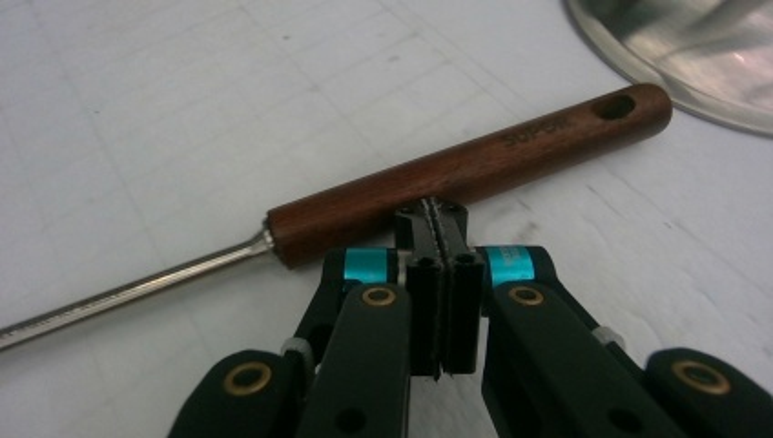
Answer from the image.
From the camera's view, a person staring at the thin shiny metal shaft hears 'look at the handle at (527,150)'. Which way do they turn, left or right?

Right.

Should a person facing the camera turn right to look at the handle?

No.

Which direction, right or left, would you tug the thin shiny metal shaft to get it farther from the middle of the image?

Left.

